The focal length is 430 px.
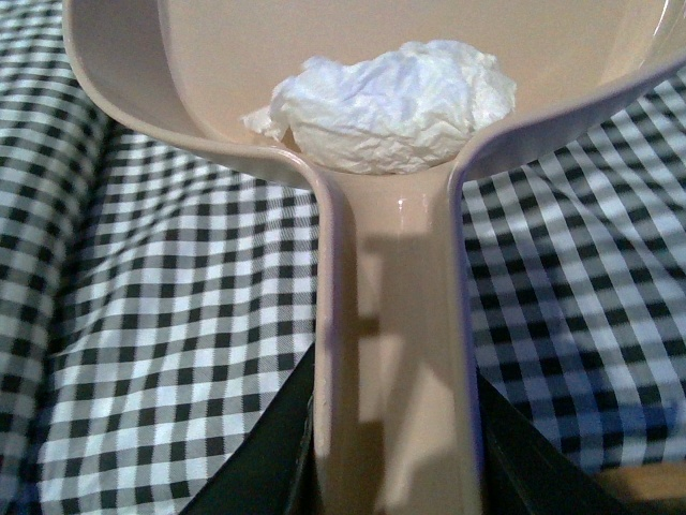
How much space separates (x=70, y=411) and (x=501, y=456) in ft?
0.86

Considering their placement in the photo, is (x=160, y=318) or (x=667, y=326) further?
(x=160, y=318)

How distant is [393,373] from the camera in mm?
89

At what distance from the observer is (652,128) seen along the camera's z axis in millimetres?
293

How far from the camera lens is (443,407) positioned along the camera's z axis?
82mm

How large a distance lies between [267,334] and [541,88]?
0.19 metres

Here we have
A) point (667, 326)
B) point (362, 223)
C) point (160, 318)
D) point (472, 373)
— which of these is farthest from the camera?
point (160, 318)

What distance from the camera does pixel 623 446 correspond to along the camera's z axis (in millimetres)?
215

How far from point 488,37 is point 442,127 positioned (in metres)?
0.06

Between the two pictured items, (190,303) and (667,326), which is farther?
(190,303)

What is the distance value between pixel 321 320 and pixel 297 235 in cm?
21.8

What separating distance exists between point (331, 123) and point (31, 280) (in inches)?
9.19

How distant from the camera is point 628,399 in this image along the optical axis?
0.21m

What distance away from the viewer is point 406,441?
0.272 ft

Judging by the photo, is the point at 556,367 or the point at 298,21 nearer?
the point at 298,21

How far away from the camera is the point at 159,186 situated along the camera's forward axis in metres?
0.35

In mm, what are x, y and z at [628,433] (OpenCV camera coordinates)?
(144, 86, 213)

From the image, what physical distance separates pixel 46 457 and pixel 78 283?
0.380 ft

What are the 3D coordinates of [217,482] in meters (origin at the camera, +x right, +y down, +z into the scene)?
(-0.018, 0.032, 0.062)

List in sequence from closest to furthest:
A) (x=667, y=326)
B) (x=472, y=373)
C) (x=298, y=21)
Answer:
(x=472, y=373) < (x=298, y=21) < (x=667, y=326)

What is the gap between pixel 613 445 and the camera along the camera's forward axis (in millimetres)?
215

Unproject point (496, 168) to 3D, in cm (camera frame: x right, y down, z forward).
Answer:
(3.9, -2.4, 10.7)

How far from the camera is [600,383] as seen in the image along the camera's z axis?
0.712 feet
